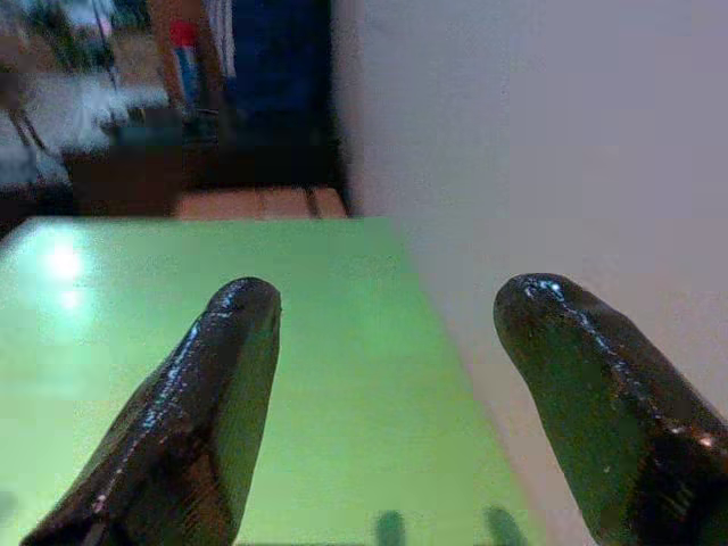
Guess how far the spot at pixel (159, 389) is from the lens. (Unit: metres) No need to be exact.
0.06 metres
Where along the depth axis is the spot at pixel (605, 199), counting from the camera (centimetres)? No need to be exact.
20 centimetres
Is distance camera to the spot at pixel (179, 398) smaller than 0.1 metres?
yes
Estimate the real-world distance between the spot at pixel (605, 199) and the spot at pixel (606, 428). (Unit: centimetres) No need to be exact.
16 centimetres
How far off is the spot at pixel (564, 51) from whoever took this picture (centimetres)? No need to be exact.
22 centimetres
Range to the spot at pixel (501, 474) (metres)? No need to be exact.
0.30 metres
